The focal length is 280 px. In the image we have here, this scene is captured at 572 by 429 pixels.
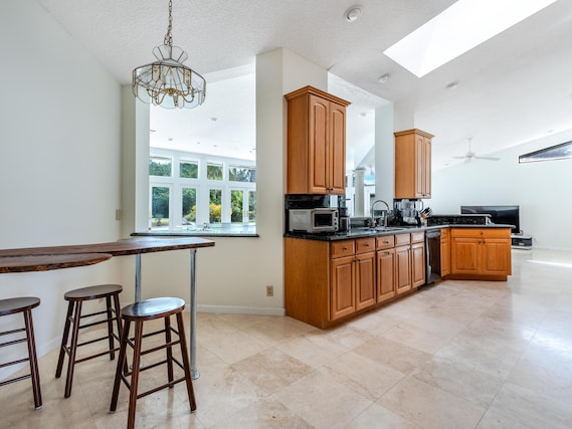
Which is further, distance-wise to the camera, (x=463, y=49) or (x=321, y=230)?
(x=463, y=49)

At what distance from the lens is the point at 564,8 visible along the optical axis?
3.06 metres

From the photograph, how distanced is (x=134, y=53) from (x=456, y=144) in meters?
7.66

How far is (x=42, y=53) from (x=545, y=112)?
831 centimetres

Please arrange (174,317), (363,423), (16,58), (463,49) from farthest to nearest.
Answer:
(463,49) > (174,317) > (16,58) > (363,423)

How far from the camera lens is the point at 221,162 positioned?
28.2 ft

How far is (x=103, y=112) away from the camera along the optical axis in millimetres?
2853

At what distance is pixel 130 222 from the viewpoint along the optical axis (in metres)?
3.17

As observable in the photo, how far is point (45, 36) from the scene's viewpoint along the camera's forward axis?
211 centimetres

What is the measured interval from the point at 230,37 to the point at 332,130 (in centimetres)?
136

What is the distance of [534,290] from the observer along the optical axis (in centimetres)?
409

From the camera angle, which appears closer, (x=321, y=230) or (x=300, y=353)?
(x=300, y=353)

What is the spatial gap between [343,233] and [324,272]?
0.54m

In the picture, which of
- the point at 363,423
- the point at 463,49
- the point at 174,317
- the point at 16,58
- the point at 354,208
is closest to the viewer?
the point at 363,423

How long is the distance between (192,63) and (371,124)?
12.8 feet

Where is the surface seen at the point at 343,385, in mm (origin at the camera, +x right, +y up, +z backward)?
(368, -1110, -1854)

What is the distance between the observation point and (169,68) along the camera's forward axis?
67.7 inches

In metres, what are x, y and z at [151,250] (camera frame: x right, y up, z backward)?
(-0.76, -0.20, -1.56)

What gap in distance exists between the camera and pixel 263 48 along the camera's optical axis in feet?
9.72

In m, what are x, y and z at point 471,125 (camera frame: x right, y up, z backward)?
(3.96, 1.91, -6.24)

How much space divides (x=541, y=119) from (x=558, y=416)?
7.14 m

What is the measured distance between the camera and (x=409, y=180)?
460 centimetres

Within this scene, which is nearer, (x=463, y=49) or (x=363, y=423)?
(x=363, y=423)
